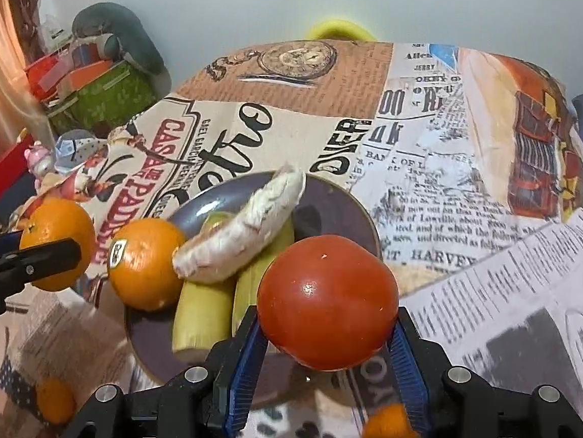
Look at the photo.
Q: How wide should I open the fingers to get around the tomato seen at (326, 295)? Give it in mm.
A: I'd put it at 46 millimeters.
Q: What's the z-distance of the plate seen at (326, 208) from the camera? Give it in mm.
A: The depth is 235 millimeters.
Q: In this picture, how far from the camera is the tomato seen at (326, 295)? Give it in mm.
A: The tomato seen at (326, 295) sits about 93 millimeters away.
